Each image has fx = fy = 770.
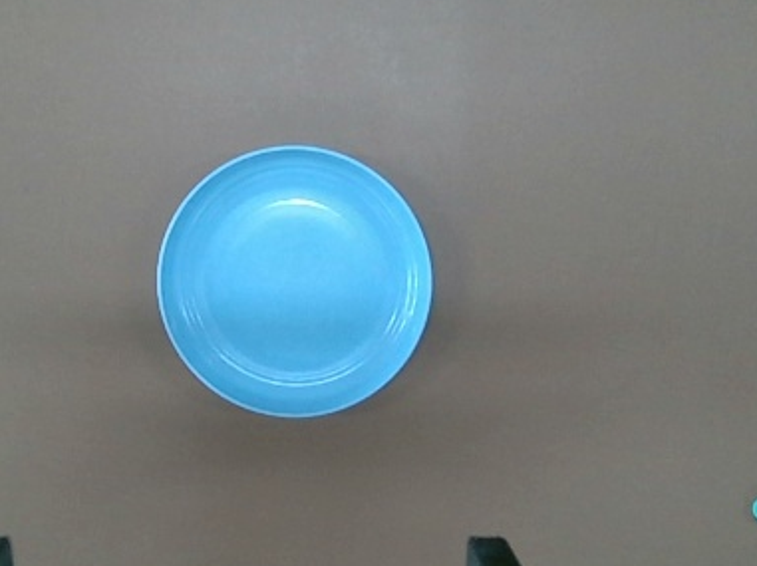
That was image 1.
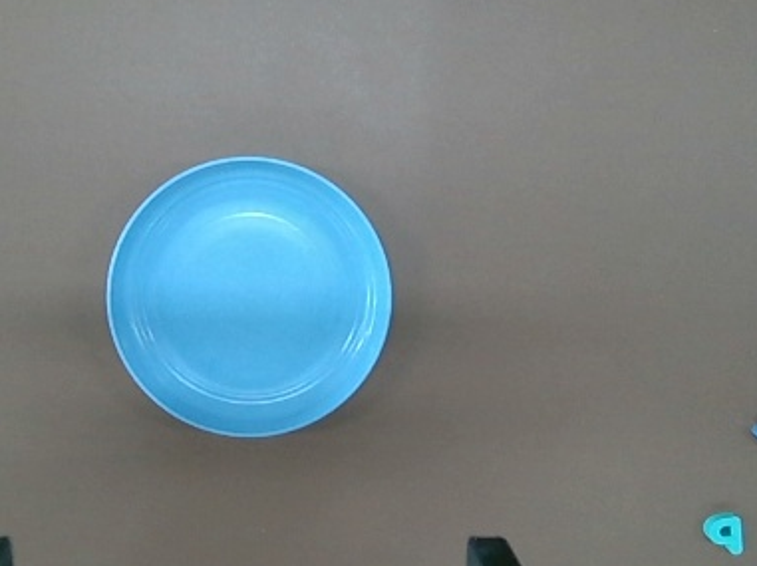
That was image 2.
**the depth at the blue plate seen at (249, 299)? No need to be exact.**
55 cm

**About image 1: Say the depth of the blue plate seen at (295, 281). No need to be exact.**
57 cm

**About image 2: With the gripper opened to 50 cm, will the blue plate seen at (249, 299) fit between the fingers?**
Yes

